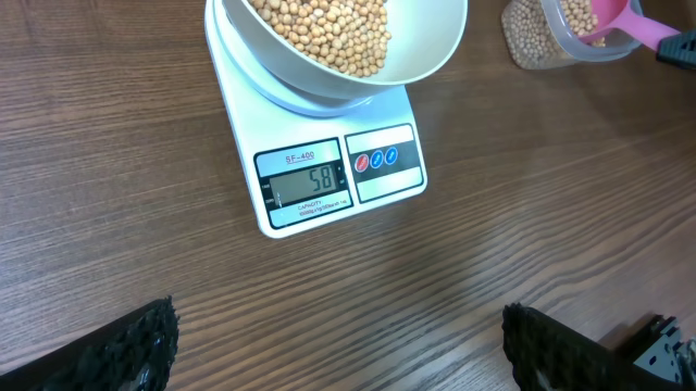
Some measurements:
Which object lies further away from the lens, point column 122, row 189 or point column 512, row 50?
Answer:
point column 512, row 50
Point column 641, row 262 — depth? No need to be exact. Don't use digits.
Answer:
forty-six centimetres
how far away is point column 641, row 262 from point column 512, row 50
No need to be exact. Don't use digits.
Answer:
thirty-three centimetres
